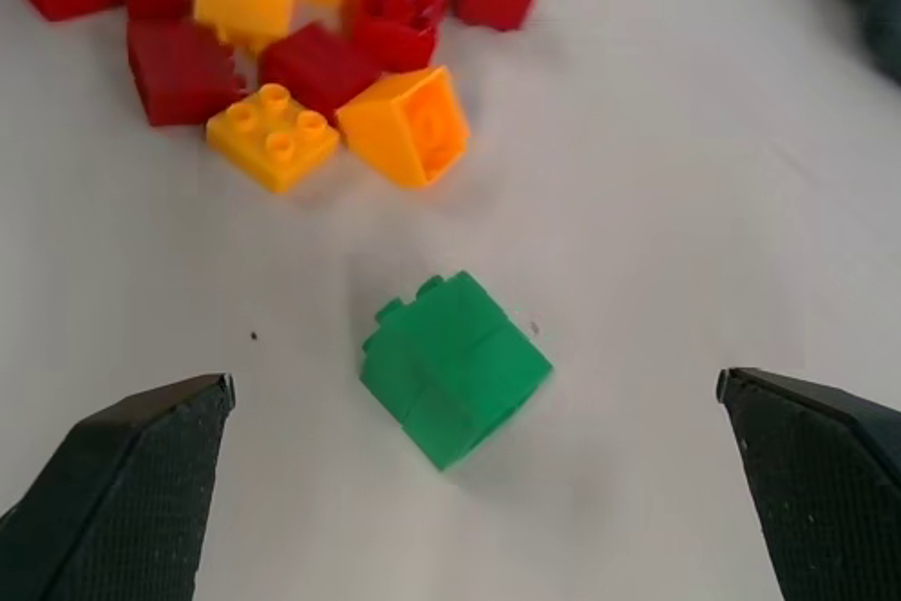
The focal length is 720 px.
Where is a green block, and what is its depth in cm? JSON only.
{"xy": [453, 370], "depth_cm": 19.4}
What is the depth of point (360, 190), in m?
0.259
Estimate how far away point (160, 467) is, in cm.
7.7
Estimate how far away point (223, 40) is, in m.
0.252
